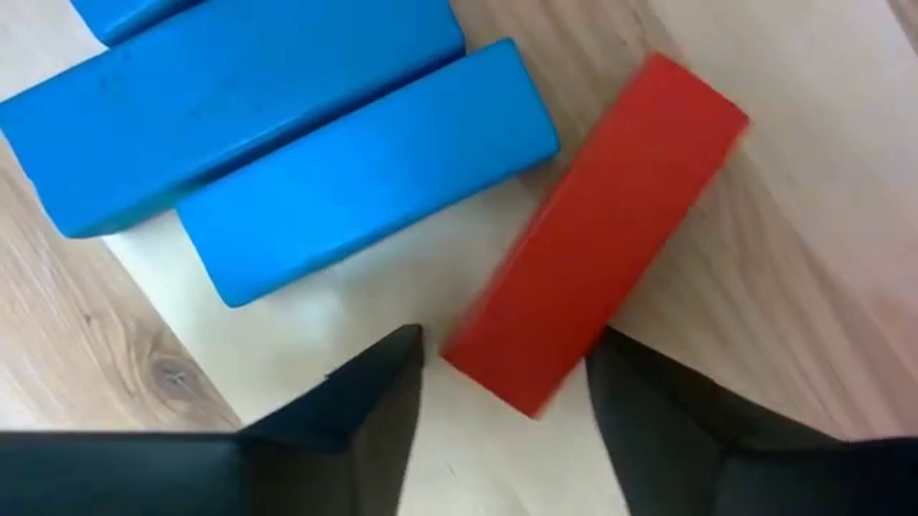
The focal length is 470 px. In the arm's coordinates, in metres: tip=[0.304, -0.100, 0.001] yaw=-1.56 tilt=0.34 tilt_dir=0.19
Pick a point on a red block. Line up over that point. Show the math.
Red block: at (595, 273)
Spot straight below the gripper: (506, 343)
Gap right in the image ≈ 0.017 m
Gap up in the image ≈ 0.017 m
Image right, in the arm's axes = (cos(yaw), sin(yaw)) = (cos(-1.56), sin(-1.56)) = (0.011, -1.000)
Image up, in the arm's axes = (-sin(yaw), cos(yaw)) = (1.000, 0.011)
Move = gap right * image right + gap up * image up = 0.017 * (0.011, -1.000) + 0.017 * (1.000, 0.011) = (0.017, -0.017) m
Target = tip + move = (0.304, -0.100) + (0.017, -0.017) = (0.321, -0.117) m
Length of the move = sqrt(0.017^2 + (-0.017)^2) = 0.024 m
Lined up already (within 0.02 m)? 0.024 >= 0.02, so no
